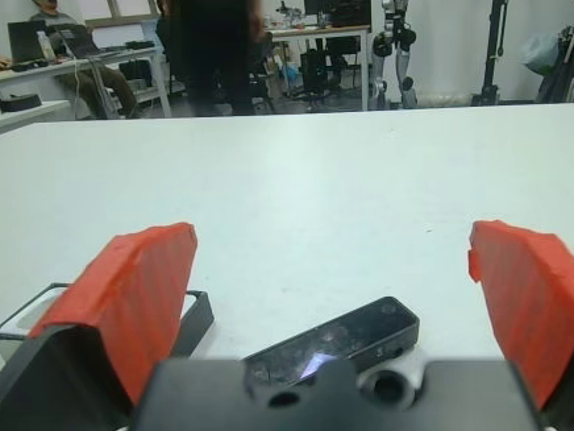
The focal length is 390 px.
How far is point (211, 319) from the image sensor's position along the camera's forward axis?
22.6 centimetres

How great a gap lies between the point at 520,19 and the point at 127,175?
2960 mm

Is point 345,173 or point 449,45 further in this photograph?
point 449,45

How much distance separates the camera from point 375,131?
1.890ft

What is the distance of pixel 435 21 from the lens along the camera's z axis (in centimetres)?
282.5

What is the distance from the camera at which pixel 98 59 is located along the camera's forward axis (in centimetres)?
249.0

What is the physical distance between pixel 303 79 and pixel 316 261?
3.173m

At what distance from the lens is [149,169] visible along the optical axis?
531mm

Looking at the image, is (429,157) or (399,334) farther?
(429,157)

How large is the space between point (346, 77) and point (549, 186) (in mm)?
3089

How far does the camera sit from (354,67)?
308.4cm

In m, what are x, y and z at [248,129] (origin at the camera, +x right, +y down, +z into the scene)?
(-0.061, -0.136, 0.673)

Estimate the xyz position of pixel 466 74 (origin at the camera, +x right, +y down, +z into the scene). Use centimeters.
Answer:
(129.7, -101.3, 286.7)

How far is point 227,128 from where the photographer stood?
2.293 ft

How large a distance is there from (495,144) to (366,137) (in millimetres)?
166

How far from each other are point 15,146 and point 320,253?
681mm

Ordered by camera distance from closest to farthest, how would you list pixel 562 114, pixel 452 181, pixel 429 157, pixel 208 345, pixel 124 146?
pixel 208 345 → pixel 452 181 → pixel 429 157 → pixel 562 114 → pixel 124 146

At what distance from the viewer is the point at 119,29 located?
3550mm

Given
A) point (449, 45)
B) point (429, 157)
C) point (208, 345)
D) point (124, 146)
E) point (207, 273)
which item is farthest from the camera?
point (449, 45)

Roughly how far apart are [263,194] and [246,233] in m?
0.085

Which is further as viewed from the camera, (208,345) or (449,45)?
(449,45)

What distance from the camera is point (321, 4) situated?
9.715ft

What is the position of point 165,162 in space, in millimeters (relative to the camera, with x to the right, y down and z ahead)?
(-158, -67, 550)
